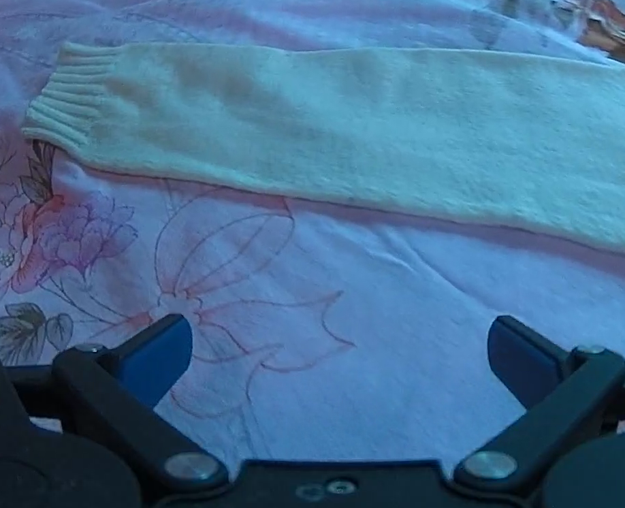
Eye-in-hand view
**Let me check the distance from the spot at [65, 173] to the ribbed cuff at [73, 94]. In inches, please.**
2.2 inches

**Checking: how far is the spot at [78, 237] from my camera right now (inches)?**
8.5 inches

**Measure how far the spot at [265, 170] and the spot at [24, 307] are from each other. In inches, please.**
5.1 inches

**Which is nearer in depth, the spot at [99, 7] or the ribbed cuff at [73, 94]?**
the ribbed cuff at [73, 94]

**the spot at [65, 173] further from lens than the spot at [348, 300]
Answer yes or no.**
yes

